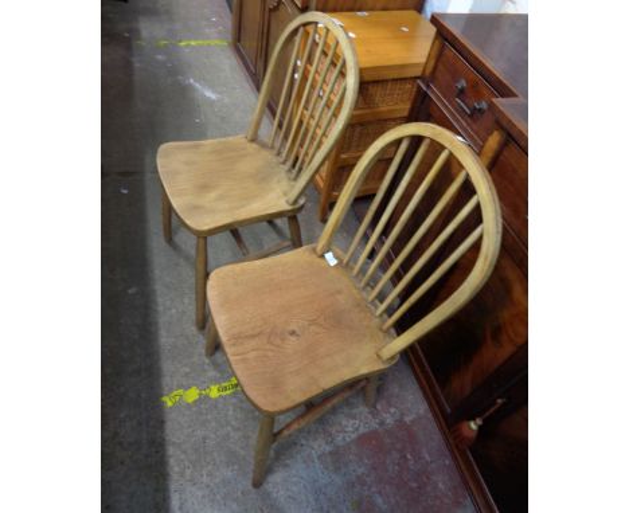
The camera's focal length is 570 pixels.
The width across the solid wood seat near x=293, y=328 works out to 0.4 meters.
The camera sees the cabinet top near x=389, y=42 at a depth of 1.6 meters.
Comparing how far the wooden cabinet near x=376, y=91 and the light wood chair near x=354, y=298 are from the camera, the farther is the wooden cabinet.
